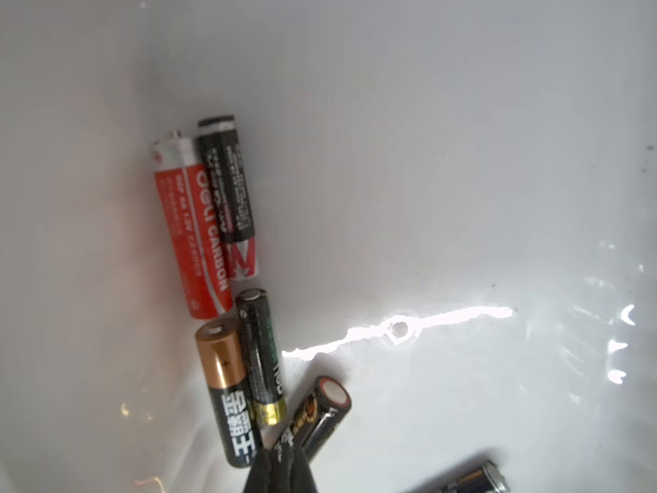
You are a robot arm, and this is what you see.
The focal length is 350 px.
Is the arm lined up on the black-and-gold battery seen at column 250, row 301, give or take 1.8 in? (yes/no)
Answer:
Yes.
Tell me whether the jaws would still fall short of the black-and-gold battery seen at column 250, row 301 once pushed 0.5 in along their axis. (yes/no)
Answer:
Yes.
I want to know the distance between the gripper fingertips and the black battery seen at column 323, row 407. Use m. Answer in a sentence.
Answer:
From the end effector fingertips to the black battery seen at column 323, row 407 it is 0.028 m.
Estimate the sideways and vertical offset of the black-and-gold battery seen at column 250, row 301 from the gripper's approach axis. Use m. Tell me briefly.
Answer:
Go 0.009 m left and 0.031 m up.
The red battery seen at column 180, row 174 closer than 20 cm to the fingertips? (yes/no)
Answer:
Yes.
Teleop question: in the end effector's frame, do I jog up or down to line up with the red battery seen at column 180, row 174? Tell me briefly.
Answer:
It's up.
